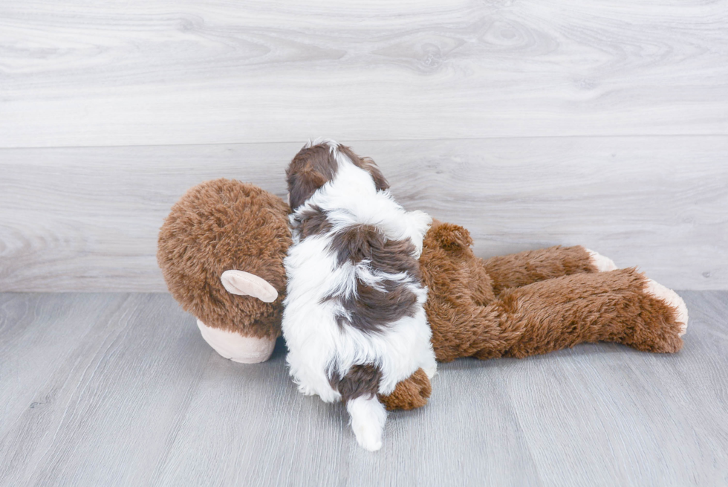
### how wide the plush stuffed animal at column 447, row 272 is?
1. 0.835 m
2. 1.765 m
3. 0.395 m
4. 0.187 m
4

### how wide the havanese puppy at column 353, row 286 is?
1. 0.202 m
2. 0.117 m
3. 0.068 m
2

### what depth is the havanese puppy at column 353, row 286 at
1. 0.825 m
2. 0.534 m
2

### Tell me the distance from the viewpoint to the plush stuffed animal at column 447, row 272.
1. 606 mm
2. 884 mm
1

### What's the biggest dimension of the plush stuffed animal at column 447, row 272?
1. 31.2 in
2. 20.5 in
2

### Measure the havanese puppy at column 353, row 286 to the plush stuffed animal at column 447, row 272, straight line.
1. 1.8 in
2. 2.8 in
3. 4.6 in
3

